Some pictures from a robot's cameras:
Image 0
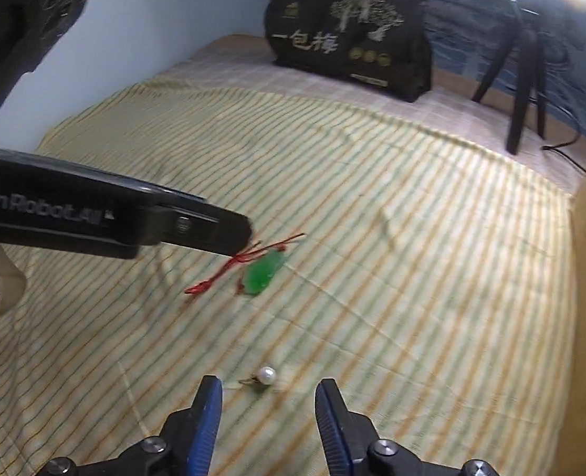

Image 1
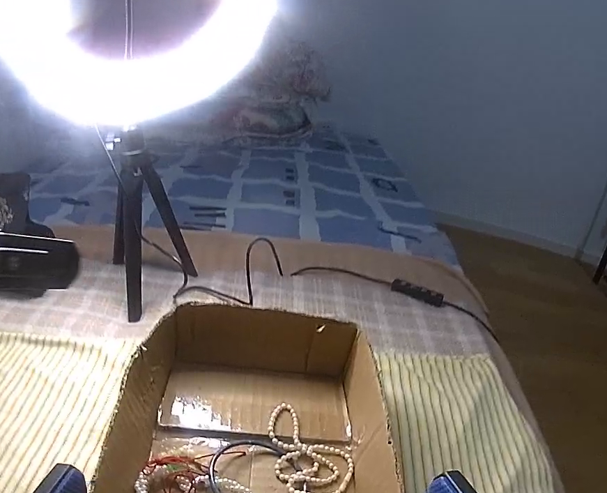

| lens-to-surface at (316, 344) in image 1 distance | 36.5 cm |
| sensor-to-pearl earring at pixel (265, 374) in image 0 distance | 14.1 cm |
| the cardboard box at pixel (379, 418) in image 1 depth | 27.7 cm |
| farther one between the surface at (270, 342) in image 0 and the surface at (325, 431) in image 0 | the surface at (270, 342) in image 0 |
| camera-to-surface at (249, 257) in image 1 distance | 57.3 cm |
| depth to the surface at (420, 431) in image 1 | 33.2 cm |
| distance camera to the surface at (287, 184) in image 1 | 93.6 cm |
